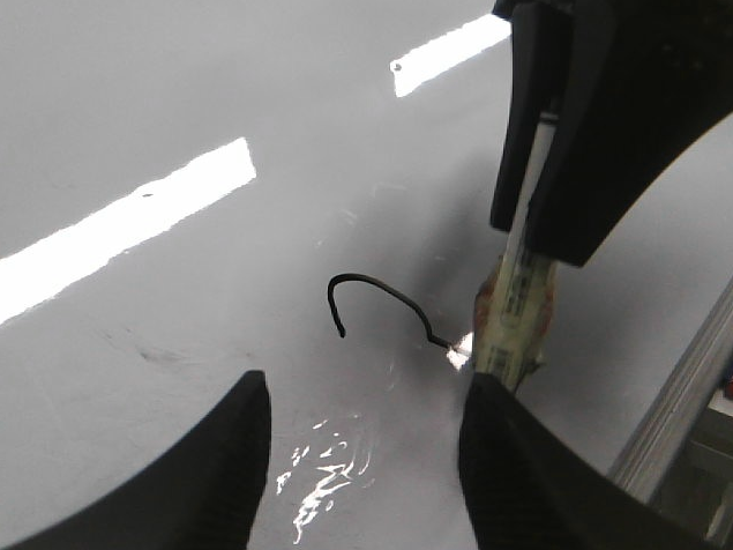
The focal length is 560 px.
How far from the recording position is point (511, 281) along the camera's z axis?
7.17 inches

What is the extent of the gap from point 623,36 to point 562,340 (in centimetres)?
15.4

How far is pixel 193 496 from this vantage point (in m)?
0.073

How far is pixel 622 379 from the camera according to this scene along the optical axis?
10.30 inches

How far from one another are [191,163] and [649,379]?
0.740 ft

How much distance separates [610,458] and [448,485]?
0.076 metres

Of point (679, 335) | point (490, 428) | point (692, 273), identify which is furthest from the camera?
point (692, 273)

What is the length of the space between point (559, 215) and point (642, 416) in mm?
134

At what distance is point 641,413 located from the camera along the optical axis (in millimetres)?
255

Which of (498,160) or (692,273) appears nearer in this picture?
(498,160)

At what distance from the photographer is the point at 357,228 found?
24.3cm

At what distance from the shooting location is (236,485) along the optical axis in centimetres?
8.9

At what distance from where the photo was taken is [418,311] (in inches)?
9.26

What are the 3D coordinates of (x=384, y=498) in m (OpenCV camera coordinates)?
(0.006, 0.077, 0.200)

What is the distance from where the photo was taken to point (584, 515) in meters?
0.068

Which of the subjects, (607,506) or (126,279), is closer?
(607,506)

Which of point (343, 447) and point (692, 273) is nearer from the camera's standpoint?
point (343, 447)

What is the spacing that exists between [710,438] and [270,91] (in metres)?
0.420

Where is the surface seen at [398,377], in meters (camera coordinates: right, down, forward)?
(0.012, 0.039, 0.221)

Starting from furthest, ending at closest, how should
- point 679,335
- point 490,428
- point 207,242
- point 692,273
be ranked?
point 692,273, point 679,335, point 207,242, point 490,428

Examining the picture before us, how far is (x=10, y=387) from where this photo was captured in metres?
0.174

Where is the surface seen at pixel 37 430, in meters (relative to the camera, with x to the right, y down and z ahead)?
(-0.098, 0.046, 0.172)

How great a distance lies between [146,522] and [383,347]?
16.0 cm
